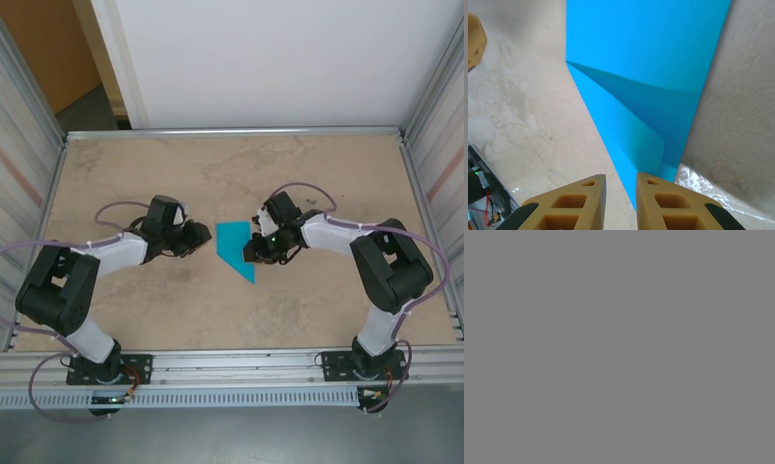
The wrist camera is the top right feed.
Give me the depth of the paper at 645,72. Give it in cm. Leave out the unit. 10.0
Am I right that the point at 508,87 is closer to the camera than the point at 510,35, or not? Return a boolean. false
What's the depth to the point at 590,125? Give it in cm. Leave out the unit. 14.3
